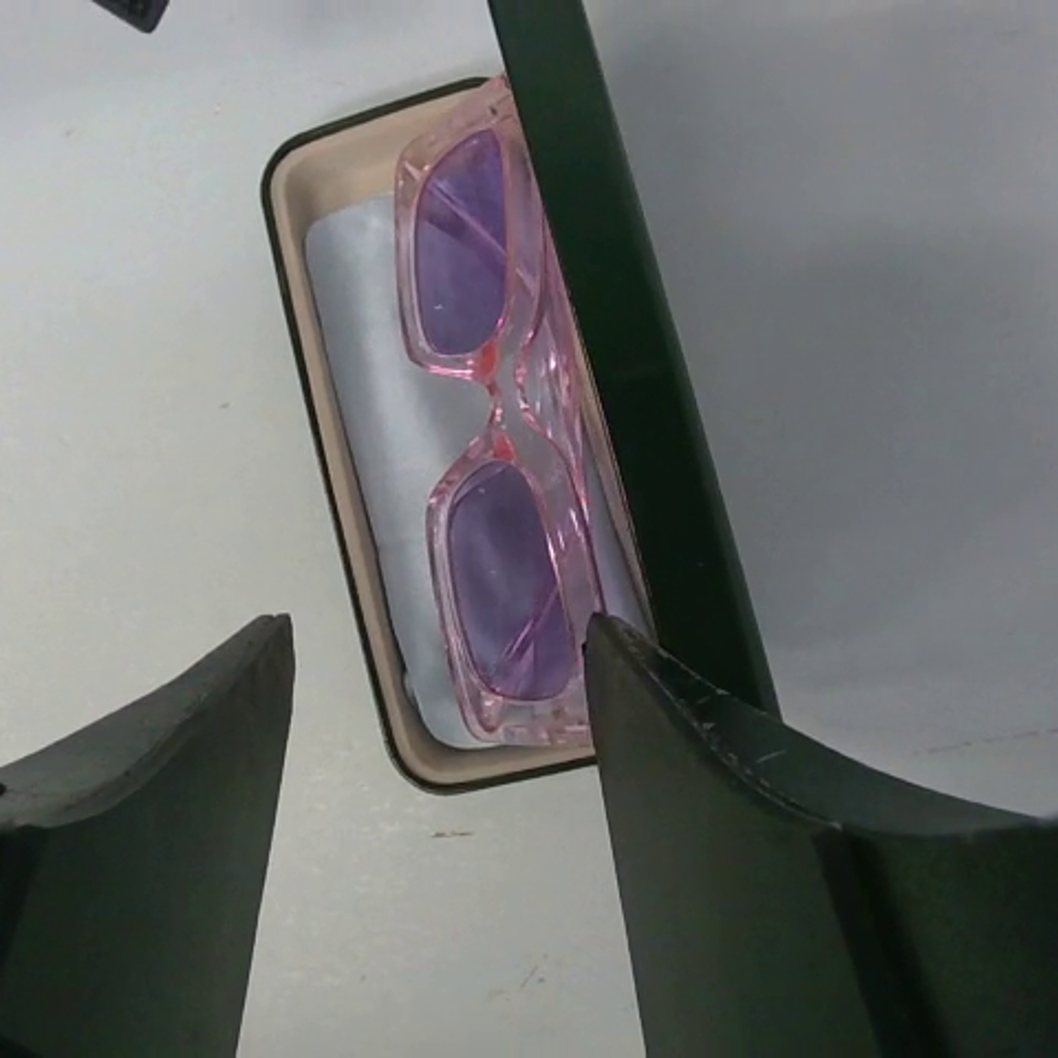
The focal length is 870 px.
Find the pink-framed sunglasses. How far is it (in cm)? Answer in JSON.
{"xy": [501, 552], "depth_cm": 18.6}
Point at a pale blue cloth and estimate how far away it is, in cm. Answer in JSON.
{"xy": [369, 439], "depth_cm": 21.8}
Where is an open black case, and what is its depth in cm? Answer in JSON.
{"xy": [325, 419], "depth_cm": 21.5}
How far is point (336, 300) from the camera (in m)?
0.22
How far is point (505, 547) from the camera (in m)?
0.18
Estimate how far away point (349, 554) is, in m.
0.21
